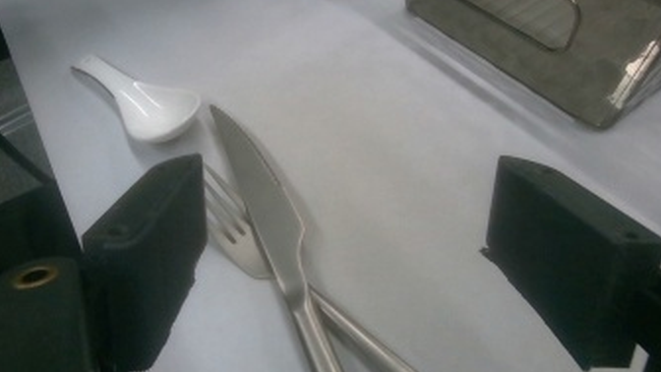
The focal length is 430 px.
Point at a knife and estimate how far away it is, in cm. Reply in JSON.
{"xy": [276, 219], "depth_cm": 19.8}
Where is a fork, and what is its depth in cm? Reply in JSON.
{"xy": [229, 223], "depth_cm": 21.0}
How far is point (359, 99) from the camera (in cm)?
25.2
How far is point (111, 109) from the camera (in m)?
0.270
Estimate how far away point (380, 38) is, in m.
0.283
